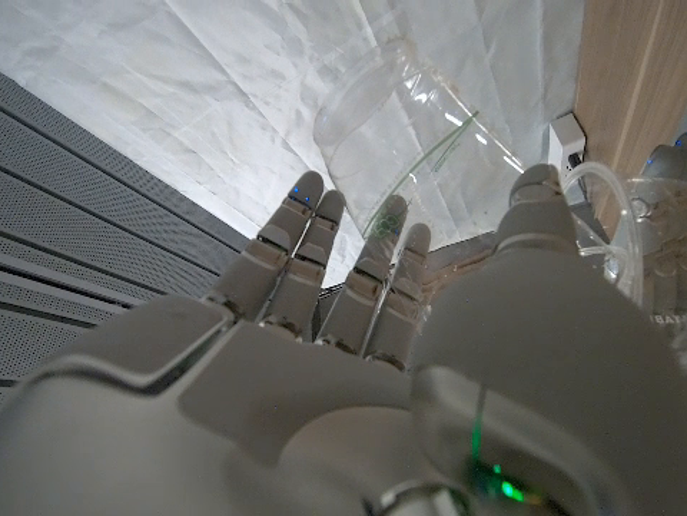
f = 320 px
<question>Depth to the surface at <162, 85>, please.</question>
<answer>56.0 cm, roughly.</answer>
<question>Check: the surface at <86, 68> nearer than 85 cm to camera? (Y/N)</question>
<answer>Y.</answer>
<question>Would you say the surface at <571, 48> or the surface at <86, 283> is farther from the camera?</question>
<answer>I'd go with the surface at <86, 283>.</answer>
